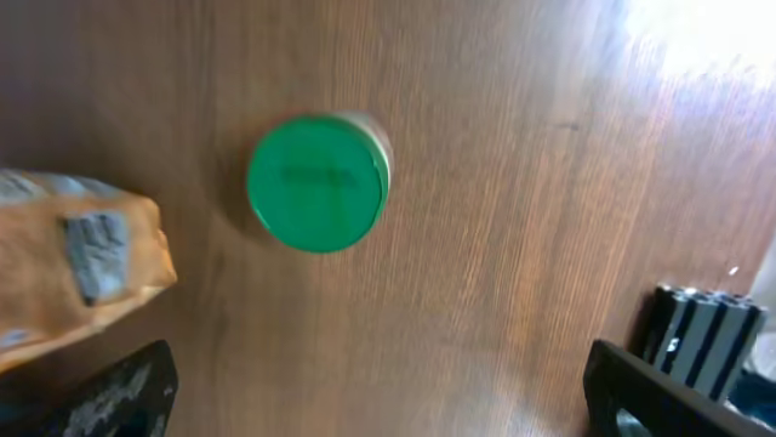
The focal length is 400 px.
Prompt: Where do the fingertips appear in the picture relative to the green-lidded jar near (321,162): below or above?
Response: Below

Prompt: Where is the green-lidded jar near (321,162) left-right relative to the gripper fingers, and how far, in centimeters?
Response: Left: 3.0 cm

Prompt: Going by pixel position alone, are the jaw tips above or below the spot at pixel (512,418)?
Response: Above

